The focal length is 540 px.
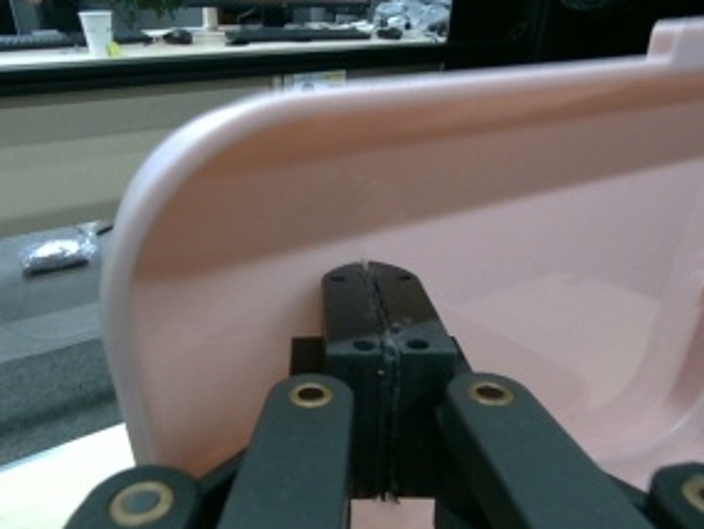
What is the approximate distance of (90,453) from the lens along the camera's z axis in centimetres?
36.6

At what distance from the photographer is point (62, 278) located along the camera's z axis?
1748 millimetres

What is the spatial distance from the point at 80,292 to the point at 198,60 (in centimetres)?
109.2

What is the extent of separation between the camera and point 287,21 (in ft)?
5.71

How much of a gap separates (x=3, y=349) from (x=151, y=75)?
0.99 metres

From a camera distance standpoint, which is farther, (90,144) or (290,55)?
(90,144)

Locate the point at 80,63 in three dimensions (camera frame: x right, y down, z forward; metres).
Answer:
(-0.426, -0.316, 0.817)

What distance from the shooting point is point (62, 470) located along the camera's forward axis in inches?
13.84

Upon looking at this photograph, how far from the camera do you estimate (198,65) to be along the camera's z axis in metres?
0.90

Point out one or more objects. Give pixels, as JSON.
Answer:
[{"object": "pink lid", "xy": [542, 206]}]

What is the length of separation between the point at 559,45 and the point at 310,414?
133.7 cm

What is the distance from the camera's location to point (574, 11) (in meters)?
1.16

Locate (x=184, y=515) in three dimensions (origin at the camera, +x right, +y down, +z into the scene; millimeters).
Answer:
(-17, 26, 53)

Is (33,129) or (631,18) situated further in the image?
(33,129)

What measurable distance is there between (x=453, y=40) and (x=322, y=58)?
360 mm

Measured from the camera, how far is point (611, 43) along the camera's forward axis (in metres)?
1.13

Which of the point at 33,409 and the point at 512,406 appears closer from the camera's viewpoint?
the point at 512,406

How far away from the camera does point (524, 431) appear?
0.211ft
